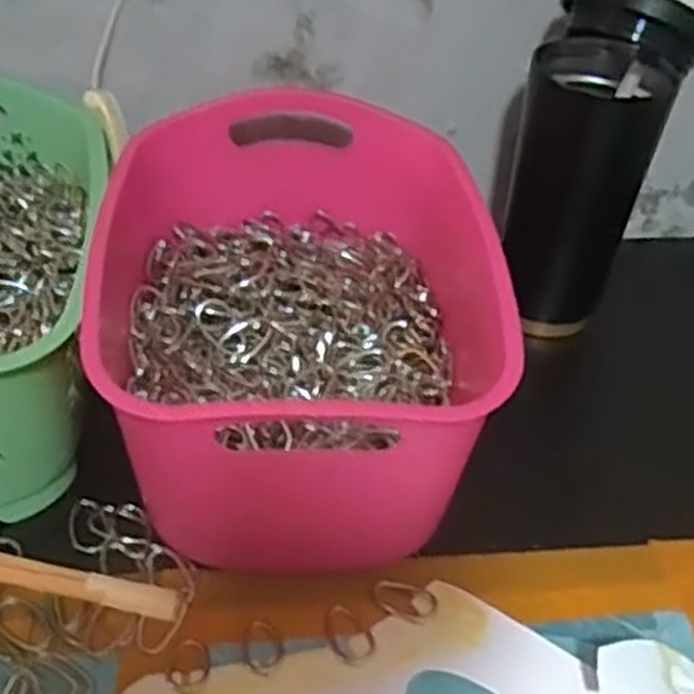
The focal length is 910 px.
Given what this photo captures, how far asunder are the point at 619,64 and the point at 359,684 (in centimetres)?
37.6

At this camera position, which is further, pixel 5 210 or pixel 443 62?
pixel 443 62

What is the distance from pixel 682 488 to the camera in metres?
0.600

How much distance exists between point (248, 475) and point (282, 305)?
150mm

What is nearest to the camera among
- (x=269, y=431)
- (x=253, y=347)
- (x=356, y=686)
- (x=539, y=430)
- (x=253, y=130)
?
(x=356, y=686)

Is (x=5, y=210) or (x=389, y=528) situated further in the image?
(x=5, y=210)

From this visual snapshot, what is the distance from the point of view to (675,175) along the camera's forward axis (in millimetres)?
684

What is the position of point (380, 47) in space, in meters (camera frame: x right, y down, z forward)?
(0.021, -0.188, 0.589)

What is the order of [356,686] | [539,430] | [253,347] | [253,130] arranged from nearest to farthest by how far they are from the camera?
[356,686] < [253,347] < [253,130] < [539,430]

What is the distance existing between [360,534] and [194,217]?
23.9 cm

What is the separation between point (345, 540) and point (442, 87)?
1.076 ft

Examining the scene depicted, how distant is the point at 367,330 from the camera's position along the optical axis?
20.49 inches

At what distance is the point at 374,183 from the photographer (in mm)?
585

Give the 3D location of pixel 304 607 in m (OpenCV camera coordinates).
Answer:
(-0.020, 0.125, 0.431)

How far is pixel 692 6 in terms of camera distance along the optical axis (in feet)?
1.639

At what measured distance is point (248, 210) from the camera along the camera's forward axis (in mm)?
579

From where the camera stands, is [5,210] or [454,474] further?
[5,210]

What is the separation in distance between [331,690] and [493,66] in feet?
1.335

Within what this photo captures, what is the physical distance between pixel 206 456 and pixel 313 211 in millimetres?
255

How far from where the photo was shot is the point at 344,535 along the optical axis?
0.422 meters

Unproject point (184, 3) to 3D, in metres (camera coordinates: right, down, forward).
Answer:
(-0.097, -0.204, 0.552)

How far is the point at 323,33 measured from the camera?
576 mm

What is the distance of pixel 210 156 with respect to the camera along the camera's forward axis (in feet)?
1.820
